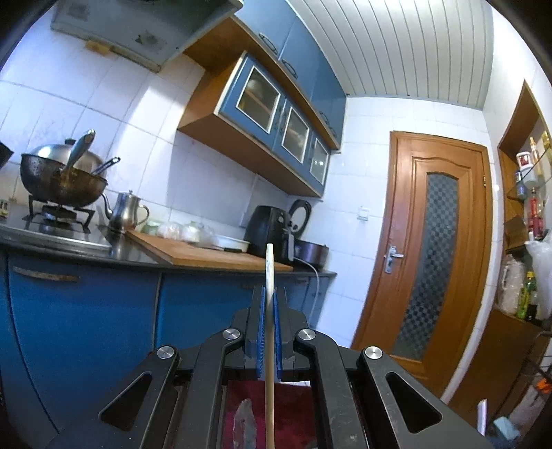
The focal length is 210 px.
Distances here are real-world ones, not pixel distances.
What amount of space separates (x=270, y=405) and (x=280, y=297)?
0.069 meters

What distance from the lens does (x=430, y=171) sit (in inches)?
44.92

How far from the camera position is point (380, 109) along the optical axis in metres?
1.408

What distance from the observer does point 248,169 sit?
1.315m

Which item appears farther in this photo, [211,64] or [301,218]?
[301,218]

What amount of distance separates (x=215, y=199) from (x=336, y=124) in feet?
3.525

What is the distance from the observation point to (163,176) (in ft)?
2.870

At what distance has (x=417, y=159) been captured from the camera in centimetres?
119.8

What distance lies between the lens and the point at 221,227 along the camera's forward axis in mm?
1229

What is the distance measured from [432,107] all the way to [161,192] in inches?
81.42

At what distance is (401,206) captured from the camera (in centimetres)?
124.2

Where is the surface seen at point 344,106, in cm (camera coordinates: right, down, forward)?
(63.9, -112.9, 153.4)

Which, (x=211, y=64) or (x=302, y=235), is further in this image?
(x=302, y=235)

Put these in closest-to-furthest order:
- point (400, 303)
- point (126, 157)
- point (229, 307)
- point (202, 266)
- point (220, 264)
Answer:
point (202, 266) < point (220, 264) < point (229, 307) < point (126, 157) < point (400, 303)

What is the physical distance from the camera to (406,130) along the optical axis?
1.271 meters

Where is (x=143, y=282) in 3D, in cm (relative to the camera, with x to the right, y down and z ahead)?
(-28.5, 10.3, 40.4)

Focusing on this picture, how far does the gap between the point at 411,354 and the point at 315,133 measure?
1.661 m

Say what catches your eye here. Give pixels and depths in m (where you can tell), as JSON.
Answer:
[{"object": "wooden chopstick", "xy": [268, 345]}, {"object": "kitchen counter", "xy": [103, 256], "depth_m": 0.312}]
